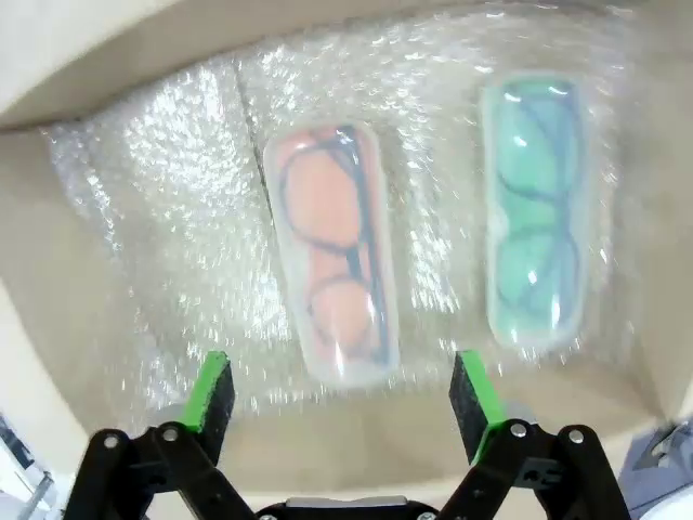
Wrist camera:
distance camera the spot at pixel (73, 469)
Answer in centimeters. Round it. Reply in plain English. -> I'd say 21 centimeters.
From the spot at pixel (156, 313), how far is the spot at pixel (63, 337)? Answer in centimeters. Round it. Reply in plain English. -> 8 centimeters or so.
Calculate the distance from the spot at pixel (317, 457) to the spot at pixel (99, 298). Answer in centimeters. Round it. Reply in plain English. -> Roughly 18 centimeters.
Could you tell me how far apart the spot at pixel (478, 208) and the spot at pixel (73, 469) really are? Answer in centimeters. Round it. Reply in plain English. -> ~34 centimeters
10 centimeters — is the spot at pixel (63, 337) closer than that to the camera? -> No.
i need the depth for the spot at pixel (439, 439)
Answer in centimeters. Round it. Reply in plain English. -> Approximately 21 centimeters.
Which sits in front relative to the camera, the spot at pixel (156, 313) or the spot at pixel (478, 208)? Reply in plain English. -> The spot at pixel (478, 208), it seems.
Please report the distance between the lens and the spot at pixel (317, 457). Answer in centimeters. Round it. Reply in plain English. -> It's about 22 centimeters away.
